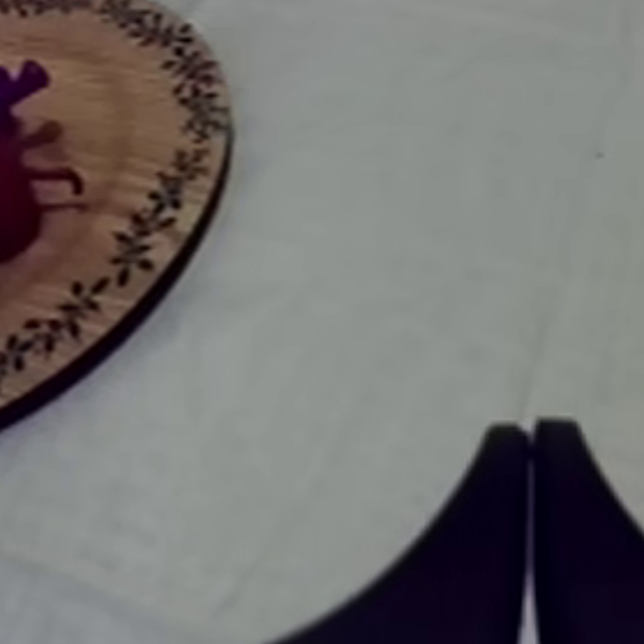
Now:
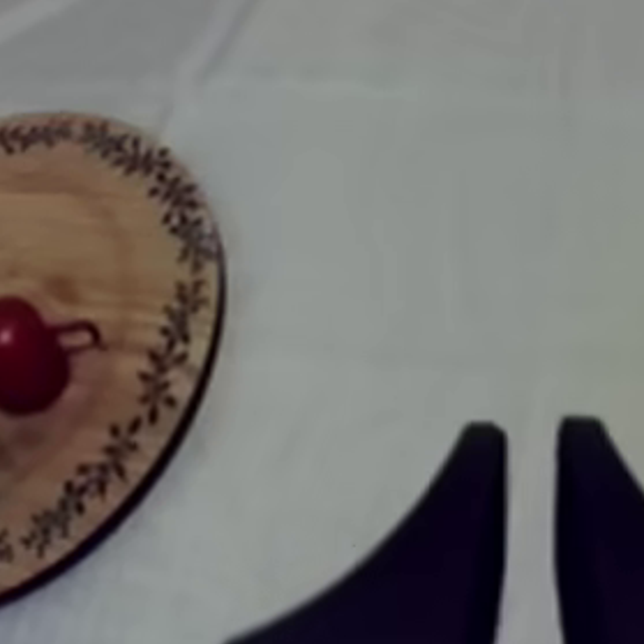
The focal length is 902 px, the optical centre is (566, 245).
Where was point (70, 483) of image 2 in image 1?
[14, 338]
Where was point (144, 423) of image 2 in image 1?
[111, 284]
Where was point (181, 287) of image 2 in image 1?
[180, 155]
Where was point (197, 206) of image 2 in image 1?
[213, 82]
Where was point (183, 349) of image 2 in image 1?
[171, 214]
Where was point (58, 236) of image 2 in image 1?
[57, 97]
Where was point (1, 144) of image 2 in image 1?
[15, 7]
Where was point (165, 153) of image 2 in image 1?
[187, 29]
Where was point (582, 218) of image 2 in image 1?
[626, 152]
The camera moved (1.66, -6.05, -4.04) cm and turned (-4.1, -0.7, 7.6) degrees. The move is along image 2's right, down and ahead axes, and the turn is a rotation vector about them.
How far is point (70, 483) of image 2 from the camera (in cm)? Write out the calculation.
Same point in image 1: (14, 338)
Lens distortion: too large to triangulate
Depth ≈ 32.6 cm
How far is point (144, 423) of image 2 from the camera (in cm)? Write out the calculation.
Same point in image 1: (111, 284)
Lens distortion: too large to triangulate
Depth ≈ 34.5 cm
